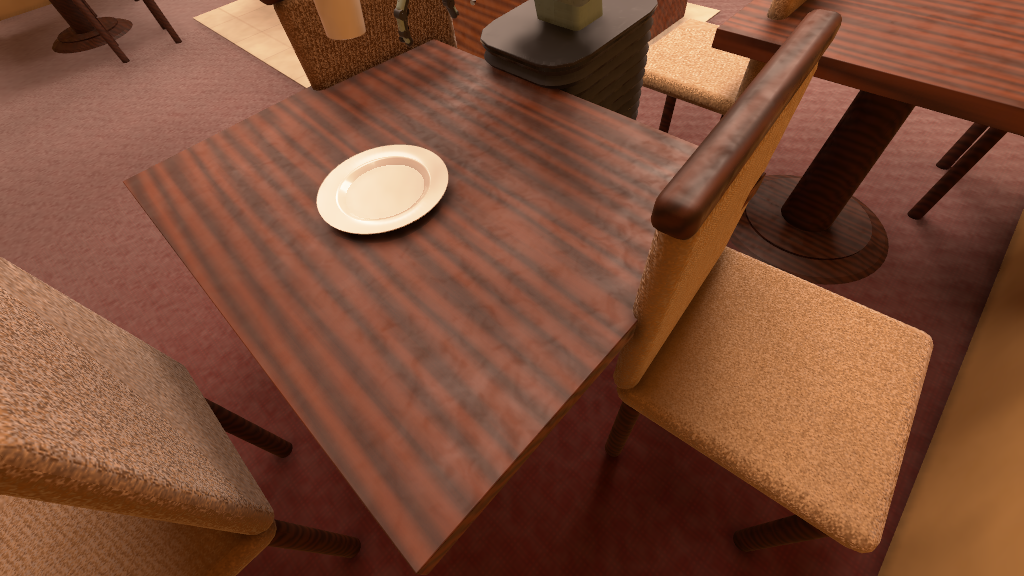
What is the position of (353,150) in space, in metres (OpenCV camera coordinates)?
(-0.351, -0.305, 0.921)

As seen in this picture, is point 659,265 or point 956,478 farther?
point 956,478

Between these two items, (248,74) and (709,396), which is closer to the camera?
(709,396)

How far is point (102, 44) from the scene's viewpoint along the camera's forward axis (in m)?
3.27

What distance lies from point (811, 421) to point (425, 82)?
1126 mm

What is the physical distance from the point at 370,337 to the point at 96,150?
2926mm

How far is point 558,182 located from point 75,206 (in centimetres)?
264.9

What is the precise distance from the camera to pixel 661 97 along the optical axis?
2.25 metres

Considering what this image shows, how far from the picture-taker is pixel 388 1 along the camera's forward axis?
106.7 cm

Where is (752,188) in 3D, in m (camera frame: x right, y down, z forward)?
(0.438, -0.181, 0.756)

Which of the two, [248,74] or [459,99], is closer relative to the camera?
[459,99]

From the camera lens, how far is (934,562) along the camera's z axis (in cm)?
87.9

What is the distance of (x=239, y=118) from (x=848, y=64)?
287.6 centimetres

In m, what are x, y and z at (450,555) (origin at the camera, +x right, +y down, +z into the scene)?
(-0.163, 0.710, 1.103)

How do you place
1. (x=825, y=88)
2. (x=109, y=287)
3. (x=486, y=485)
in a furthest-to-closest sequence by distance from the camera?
1. (x=825, y=88)
2. (x=109, y=287)
3. (x=486, y=485)

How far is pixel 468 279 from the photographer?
68.7 centimetres

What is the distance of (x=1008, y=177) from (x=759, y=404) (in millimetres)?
1977

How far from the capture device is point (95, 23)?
2836mm

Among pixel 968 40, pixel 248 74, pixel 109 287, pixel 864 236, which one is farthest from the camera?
pixel 248 74

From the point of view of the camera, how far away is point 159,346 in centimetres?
156.6

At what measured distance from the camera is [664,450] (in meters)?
1.21

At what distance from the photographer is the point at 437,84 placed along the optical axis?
3.469 ft

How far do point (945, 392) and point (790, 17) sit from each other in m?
1.18
